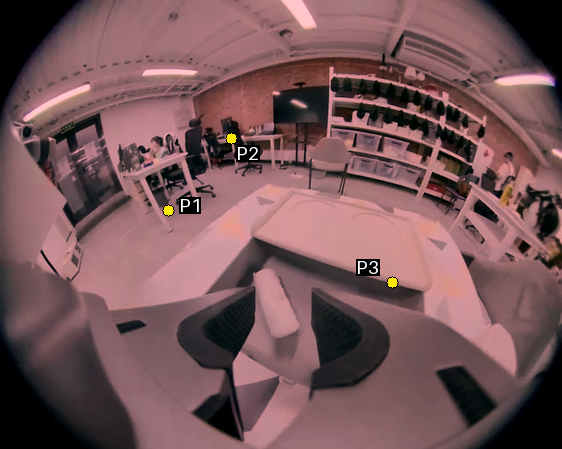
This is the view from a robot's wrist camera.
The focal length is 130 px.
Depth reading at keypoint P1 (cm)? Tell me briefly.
Keypoint P1 is at a depth of 168 centimetres.
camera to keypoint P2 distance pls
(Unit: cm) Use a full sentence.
The estimated depth of keypoint P2 from the camera is 234 centimetres.
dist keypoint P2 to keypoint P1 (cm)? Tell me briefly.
Straight-line distance, keypoint P2 to keypoint P1: 184 centimetres.
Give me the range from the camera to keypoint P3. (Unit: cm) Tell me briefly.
The scene depth at keypoint P3 is 12 centimetres.
